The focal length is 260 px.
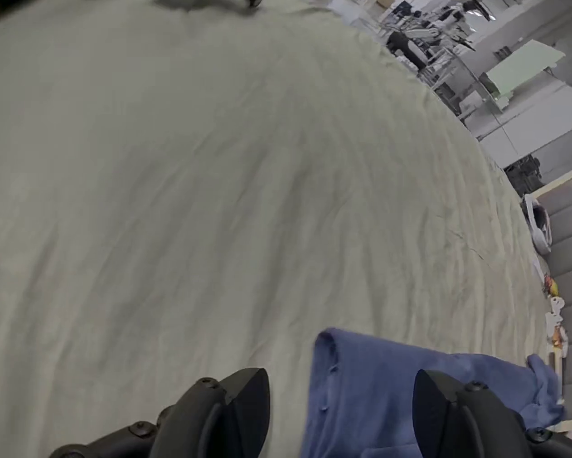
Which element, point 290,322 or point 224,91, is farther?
point 224,91

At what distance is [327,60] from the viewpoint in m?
0.390

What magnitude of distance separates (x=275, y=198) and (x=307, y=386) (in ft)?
0.406

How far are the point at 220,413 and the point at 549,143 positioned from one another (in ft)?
10.496

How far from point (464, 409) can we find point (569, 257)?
127.4 centimetres

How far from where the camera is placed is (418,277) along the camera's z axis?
0.779 feet

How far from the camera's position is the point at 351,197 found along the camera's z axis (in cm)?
23.5

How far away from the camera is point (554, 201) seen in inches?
30.66

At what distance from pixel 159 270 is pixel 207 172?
0.072 meters

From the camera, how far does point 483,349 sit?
0.807ft

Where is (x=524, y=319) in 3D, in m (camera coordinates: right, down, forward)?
(0.533, 0.195, 0.381)

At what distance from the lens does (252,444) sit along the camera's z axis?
0.270 feet

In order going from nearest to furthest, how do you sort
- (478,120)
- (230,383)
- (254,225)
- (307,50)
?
(230,383) < (254,225) < (307,50) < (478,120)

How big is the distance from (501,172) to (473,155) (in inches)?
17.76

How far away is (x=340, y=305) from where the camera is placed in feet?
0.540

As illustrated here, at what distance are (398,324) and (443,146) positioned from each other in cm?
49.5

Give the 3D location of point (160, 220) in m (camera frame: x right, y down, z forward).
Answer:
(-0.070, -0.006, 0.135)

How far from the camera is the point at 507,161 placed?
2078mm

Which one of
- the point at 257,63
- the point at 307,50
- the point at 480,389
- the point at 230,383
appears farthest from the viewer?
the point at 307,50

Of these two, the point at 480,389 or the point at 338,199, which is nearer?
the point at 480,389

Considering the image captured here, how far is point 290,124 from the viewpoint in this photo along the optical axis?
0.240 meters

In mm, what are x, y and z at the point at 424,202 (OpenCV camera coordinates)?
(185, -41, 315)

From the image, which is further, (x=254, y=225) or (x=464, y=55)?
(x=464, y=55)
